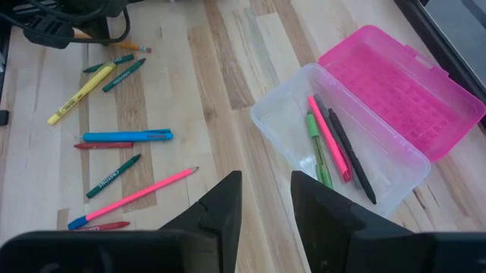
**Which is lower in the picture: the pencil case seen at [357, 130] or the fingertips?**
the fingertips

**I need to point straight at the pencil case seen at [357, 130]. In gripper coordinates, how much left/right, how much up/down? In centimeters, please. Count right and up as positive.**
+15.7, -6.0

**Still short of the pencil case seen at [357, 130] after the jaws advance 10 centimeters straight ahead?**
yes

